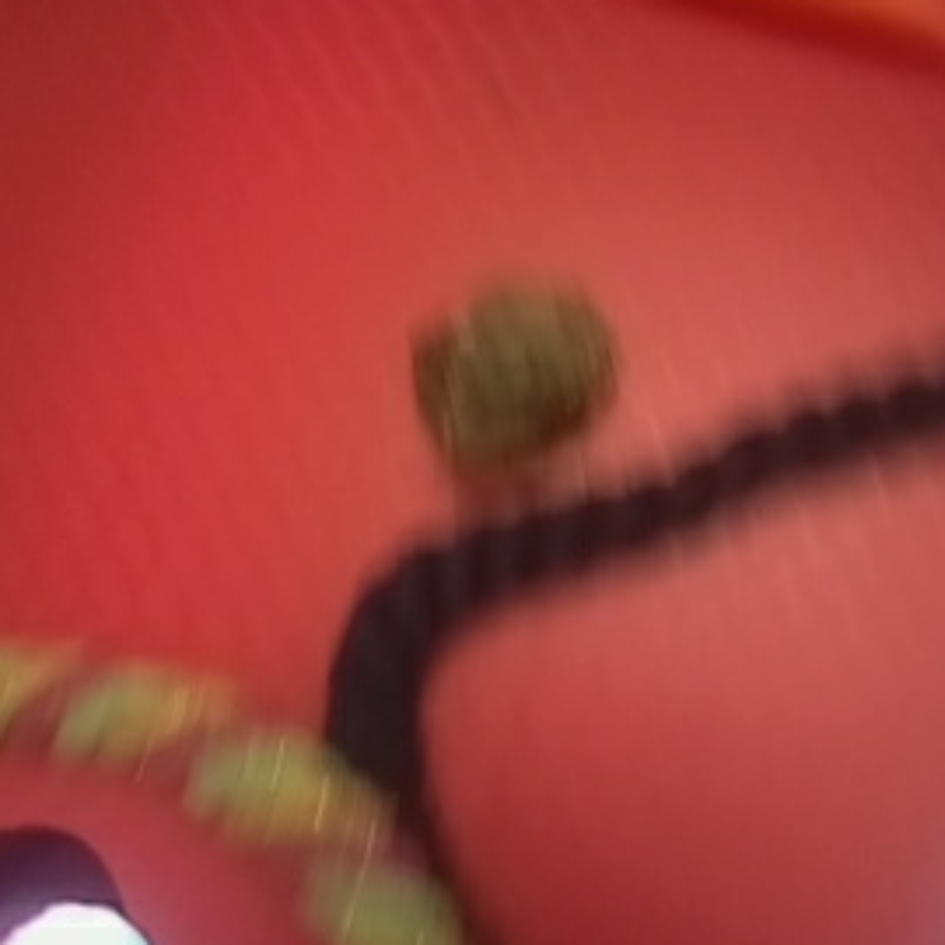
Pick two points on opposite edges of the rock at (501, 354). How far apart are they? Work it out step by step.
Real size: about 3.3 cm
Edges: (469, 305), (562, 445)
Size in pixels = sqrt((562 - 469)^2 + (445 - 305)^2) = 168 px
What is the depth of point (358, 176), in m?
0.245
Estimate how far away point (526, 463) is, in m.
0.228
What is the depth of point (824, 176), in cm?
23.8
